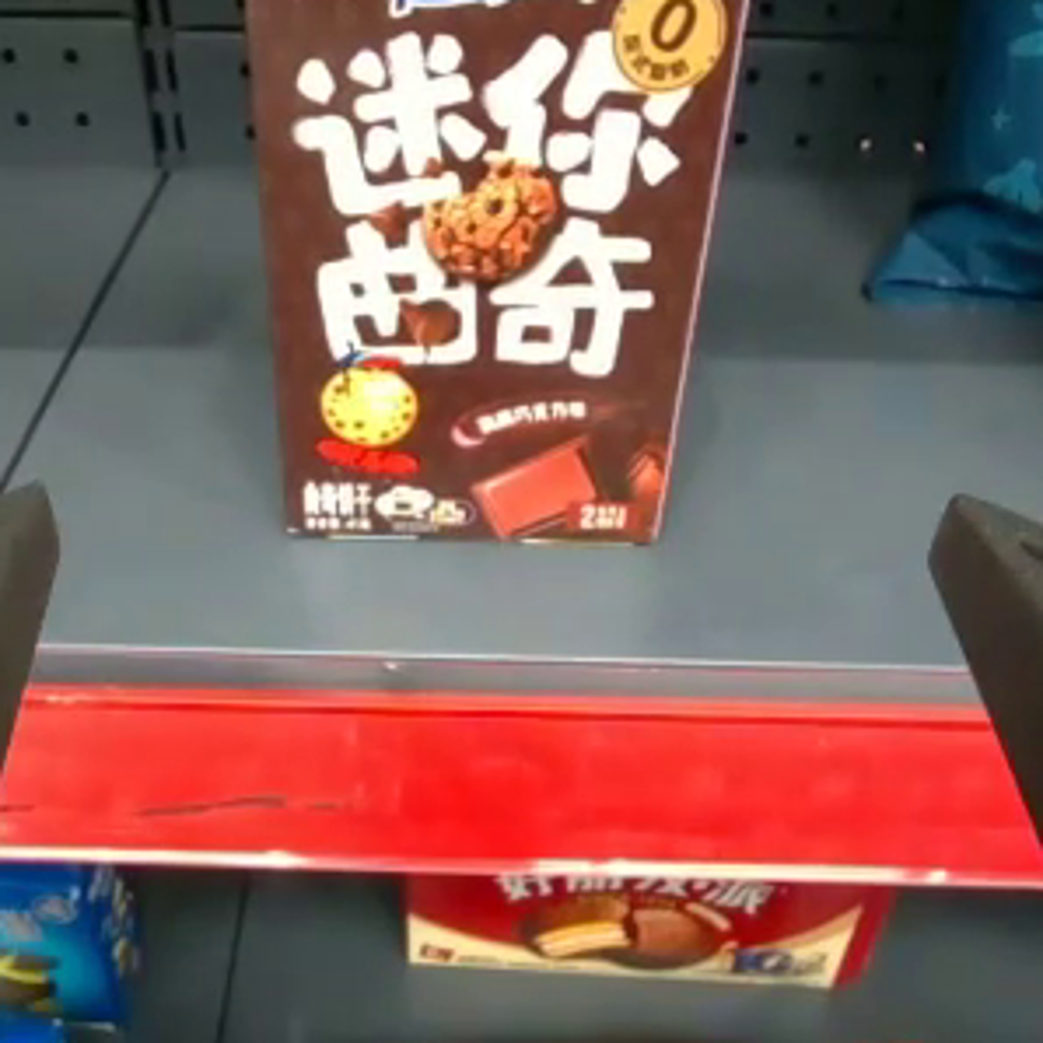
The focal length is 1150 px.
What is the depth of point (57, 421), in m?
0.33
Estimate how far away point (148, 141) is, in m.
0.48
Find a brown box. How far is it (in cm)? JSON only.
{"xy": [491, 68], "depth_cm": 22.4}
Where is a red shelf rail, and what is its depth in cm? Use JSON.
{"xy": [166, 775], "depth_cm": 25.3}
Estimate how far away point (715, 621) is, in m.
0.27
